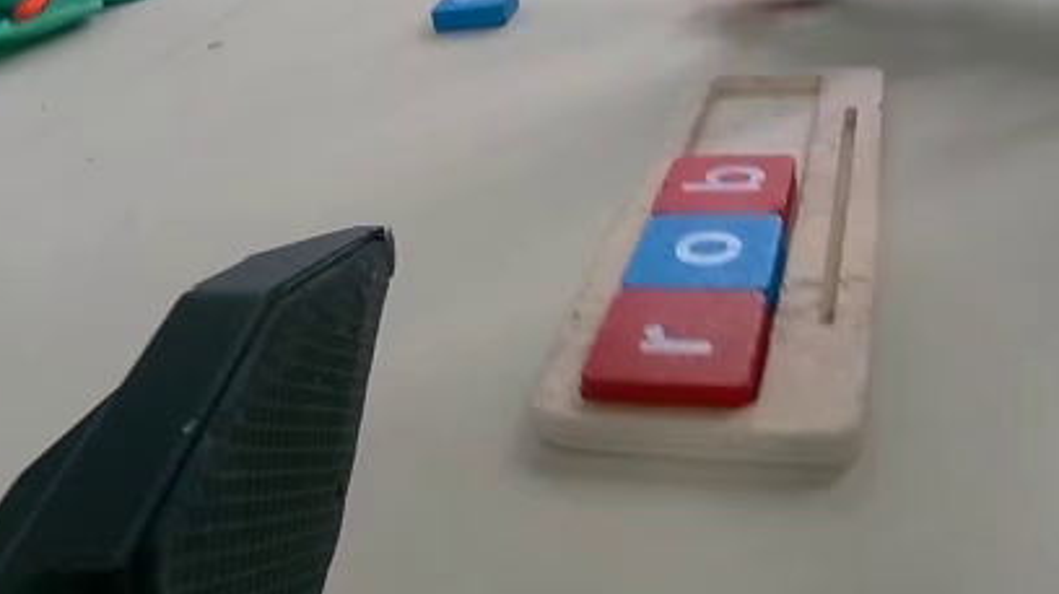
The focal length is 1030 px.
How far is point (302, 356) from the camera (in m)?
0.077
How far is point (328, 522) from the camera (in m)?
0.085
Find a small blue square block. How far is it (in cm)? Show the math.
Location: (683, 252)
Edge pixels: (639, 242), (783, 263)
Apparent size = sqrt((783 - 639)**2 + (263 - 242)**2) = 146 px
True size ~ 3.2 cm
Depth = focal length * true size / apparent size = 1030 * 3.2 / 146 = 22.6 cm
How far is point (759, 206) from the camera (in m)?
0.229
